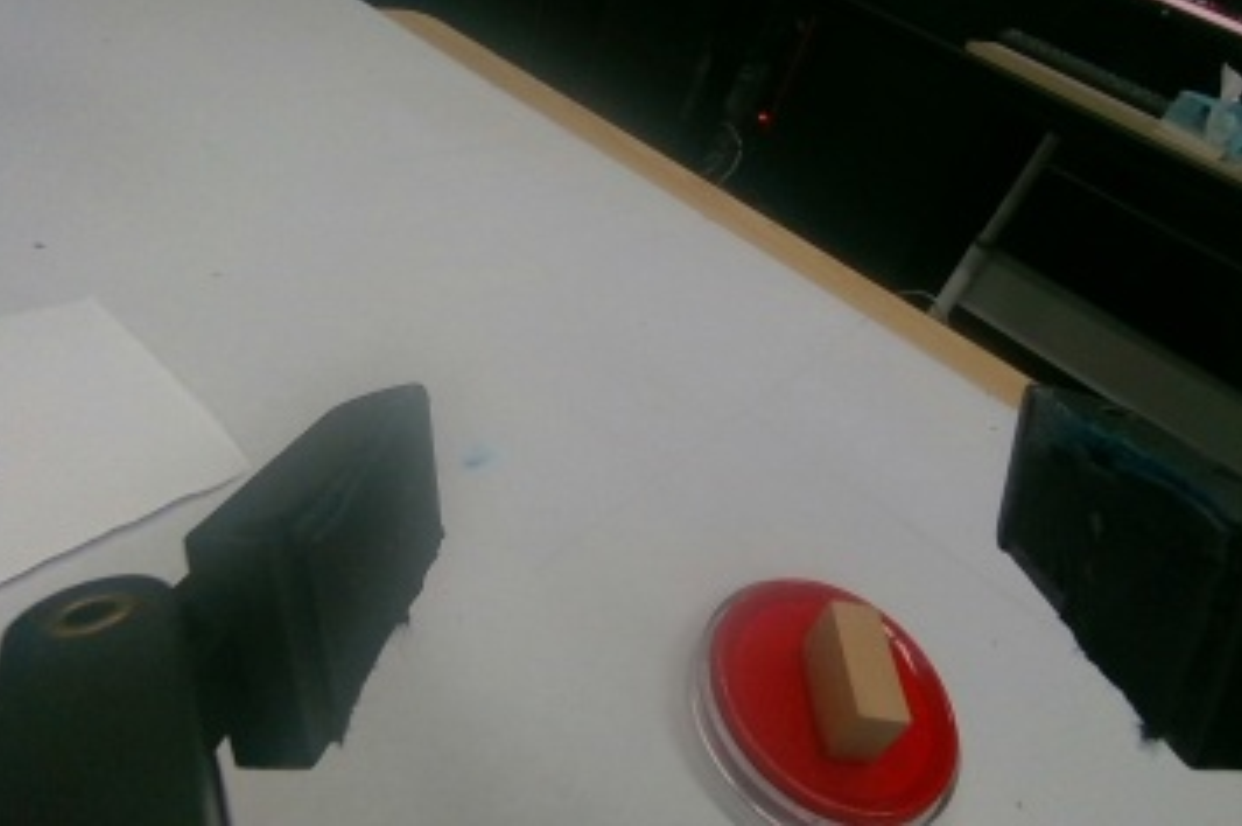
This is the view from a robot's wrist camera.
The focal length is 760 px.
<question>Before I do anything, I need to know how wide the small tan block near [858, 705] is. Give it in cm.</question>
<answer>Something like 2.4 cm.</answer>
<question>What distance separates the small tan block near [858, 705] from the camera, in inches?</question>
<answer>The small tan block near [858, 705] sits about 7.3 in away.</answer>
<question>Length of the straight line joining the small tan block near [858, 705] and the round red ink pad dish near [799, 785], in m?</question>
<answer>About 0.026 m apart.</answer>
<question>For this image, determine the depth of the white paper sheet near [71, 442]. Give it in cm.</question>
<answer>Somewhere near 21.6 cm.</answer>
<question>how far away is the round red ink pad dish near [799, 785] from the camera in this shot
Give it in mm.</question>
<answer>That's 190 mm.</answer>
